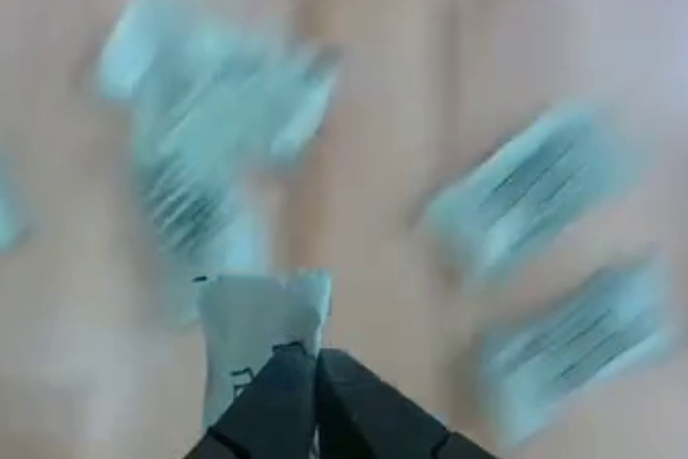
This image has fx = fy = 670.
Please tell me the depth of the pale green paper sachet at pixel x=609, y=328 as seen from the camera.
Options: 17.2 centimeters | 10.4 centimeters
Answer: 17.2 centimeters
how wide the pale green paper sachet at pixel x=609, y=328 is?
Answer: 2.2 centimeters
